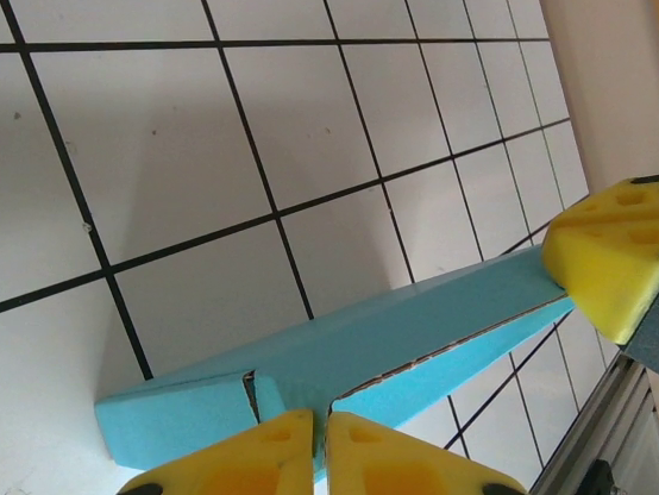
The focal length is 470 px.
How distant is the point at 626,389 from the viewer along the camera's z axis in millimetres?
603

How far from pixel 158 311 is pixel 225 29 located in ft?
0.534

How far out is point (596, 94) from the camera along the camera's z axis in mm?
611

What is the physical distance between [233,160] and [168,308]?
89 millimetres

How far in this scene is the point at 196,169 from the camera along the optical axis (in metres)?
0.241

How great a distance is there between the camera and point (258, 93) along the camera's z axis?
0.276 m

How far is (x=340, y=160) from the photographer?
31.4cm

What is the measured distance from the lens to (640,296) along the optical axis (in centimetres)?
14.2

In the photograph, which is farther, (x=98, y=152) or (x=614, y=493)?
(x=614, y=493)

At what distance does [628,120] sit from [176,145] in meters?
0.585

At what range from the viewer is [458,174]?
40.9 centimetres

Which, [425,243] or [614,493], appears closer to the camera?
[425,243]

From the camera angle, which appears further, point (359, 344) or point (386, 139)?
point (386, 139)

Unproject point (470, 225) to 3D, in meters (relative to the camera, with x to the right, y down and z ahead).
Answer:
(0.121, -0.019, 0.410)

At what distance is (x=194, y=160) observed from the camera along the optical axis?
241 mm

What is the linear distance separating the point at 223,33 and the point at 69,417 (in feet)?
0.691

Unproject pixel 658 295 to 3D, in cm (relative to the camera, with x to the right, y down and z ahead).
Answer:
(9.7, 1.4, 14.1)

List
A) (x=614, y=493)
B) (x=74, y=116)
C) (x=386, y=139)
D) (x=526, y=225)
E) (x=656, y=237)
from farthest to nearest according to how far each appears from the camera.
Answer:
(x=614, y=493), (x=526, y=225), (x=386, y=139), (x=74, y=116), (x=656, y=237)

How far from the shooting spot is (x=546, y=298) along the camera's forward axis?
158 millimetres

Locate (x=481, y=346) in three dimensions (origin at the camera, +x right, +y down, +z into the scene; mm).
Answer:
(44, 29, 139)

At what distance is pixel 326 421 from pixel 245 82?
0.228 metres

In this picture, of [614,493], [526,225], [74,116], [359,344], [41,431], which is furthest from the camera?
[614,493]

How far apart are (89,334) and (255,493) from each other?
0.505 ft
